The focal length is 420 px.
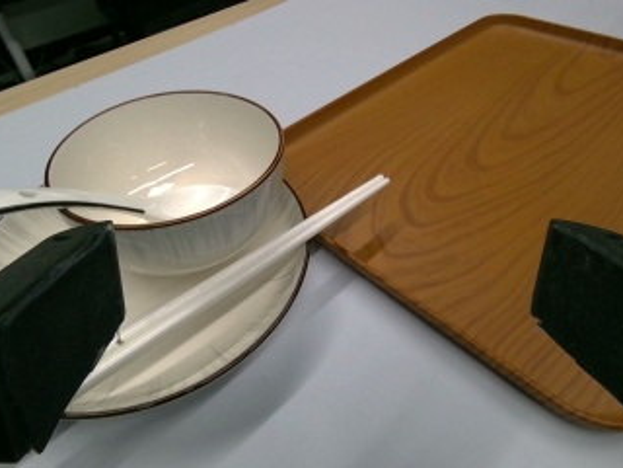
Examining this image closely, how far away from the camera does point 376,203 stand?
0.275m

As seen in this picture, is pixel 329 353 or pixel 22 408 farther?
pixel 329 353

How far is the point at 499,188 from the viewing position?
0.283 meters

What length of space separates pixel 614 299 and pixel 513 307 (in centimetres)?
15.7

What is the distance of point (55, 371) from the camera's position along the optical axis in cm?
6.8

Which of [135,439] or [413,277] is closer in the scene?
[135,439]

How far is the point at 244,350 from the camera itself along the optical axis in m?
0.180

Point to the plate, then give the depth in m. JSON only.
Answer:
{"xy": [205, 330], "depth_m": 0.211}

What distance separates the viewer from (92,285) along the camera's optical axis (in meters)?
0.080

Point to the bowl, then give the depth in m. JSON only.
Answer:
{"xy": [168, 176], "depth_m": 0.255}

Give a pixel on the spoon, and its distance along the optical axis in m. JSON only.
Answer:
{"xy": [45, 201], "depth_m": 0.168}

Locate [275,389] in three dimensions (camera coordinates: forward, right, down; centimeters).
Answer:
(19.7, -1.7, 7.2)

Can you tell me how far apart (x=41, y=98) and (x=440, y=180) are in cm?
40.6

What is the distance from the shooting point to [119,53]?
0.500 meters

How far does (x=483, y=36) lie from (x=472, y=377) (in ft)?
1.261

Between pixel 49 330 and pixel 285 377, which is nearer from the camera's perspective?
pixel 49 330

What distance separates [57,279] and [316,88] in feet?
1.156

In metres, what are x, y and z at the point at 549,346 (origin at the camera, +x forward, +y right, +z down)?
(0.206, 0.115, 0.054)

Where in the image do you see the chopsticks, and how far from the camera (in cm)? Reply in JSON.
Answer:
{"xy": [256, 264], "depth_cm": 20.3}

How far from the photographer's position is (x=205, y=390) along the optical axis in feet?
0.646

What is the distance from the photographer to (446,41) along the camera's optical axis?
423 mm
